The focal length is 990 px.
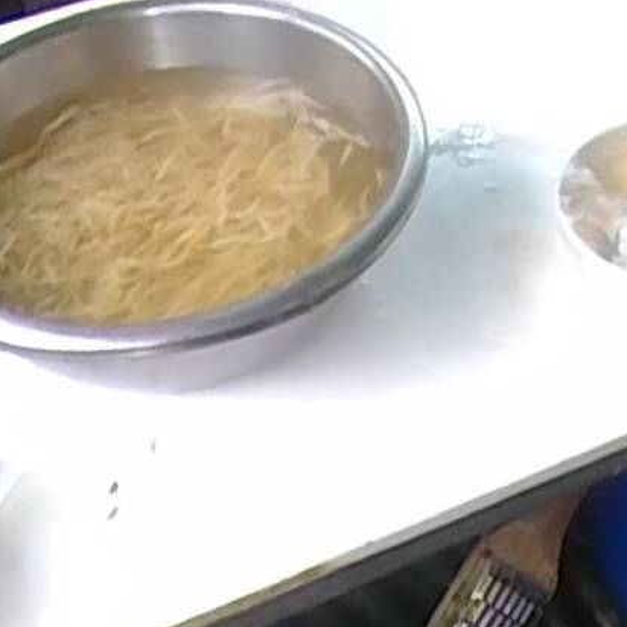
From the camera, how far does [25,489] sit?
63.7 cm

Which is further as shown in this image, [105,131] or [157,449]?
[105,131]

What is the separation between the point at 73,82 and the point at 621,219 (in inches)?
16.20

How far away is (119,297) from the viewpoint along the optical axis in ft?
2.327

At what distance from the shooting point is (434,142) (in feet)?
2.970

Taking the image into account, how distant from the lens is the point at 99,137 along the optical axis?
0.826m

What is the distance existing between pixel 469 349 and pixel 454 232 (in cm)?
10.0

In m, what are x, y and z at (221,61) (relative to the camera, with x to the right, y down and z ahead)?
(-0.077, -0.209, 0.829)

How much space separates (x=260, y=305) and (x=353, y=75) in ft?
0.824

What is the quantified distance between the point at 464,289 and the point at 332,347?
0.368 feet

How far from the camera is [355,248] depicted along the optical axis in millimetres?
643

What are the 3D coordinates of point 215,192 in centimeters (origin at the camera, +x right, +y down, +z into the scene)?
(-7.6, -9.3, 76.5)

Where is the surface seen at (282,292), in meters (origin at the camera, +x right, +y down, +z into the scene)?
(-0.019, -0.012, 0.604)

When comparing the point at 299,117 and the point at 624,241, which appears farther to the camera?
the point at 299,117

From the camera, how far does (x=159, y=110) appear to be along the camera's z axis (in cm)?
83.9

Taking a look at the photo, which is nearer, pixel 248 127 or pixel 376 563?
pixel 376 563

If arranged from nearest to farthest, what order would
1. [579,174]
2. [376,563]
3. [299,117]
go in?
1. [376,563]
2. [579,174]
3. [299,117]

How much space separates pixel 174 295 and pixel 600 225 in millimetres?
299

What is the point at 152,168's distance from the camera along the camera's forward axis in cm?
80.5

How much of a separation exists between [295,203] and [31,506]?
29.1 cm

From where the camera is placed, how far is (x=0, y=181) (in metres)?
0.789

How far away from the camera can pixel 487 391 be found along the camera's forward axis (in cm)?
77.7

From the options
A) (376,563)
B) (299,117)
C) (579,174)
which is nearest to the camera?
(376,563)
